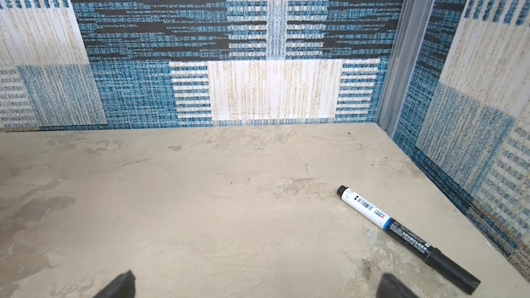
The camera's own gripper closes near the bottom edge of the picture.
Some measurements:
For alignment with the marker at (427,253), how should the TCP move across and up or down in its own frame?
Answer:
You'd move 16.3 cm to the right and 10.0 cm down.
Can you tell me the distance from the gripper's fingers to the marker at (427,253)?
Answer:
Around 22.2 cm to the marker at (427,253).
